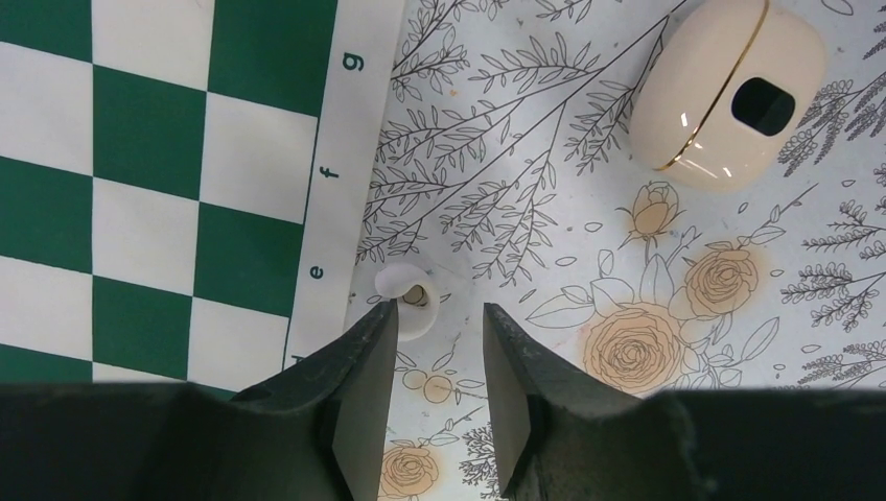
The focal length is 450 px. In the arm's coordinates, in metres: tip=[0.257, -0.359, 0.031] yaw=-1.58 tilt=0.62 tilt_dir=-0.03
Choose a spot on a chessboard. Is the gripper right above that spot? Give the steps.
Chessboard: pixel (192, 109)
Going straight down, the gripper lands at: (438, 297)
Error right in the picture ≈ -0.081 m
Error up in the picture ≈ 0.065 m
Picture right, in the arm's axes = (cos(yaw), sin(yaw)) = (cos(-1.58), sin(-1.58)) = (-0.009, -1.000)
Picture up, in the arm's axes = (-sin(yaw), cos(yaw)) = (1.000, -0.009)
Move = error right × picture right + error up × picture up = -0.081 × (-0.009, -1.000) + 0.065 × (1.000, -0.009) = (0.066, 0.080) m
Goal = tip + move = (0.257, -0.359) + (0.066, 0.080) = (0.323, -0.279) m
Distance to move = √(0.066² + 0.080²) = 0.104 m
Lined up (within 0.02 m)? 0.104 ≥ 0.02, so no
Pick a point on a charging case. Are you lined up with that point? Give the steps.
Charging case: pixel (737, 73)
Going straight down, the gripper lands at: (438, 297)
Error right in the picture ≈ 0.082 m
Error up in the picture ≈ 0.074 m
Picture right, in the arm's axes = (cos(yaw), sin(yaw)) = (cos(-1.58), sin(-1.58)) = (-0.009, -1.000)
Picture up, in the arm's axes = (-sin(yaw), cos(yaw)) = (1.000, -0.009)
Move = error right × picture right + error up × picture up = 0.082 × (-0.009, -1.000) + 0.074 × (1.000, -0.009) = (0.073, -0.083) m
Goal = tip + move = (0.257, -0.359) + (0.073, -0.083) = (0.330, -0.442) m
Distance to move = √(0.073² + (-0.083)²) = 0.111 m
Lined up (within 0.02 m)? 0.111 ≥ 0.02, so no
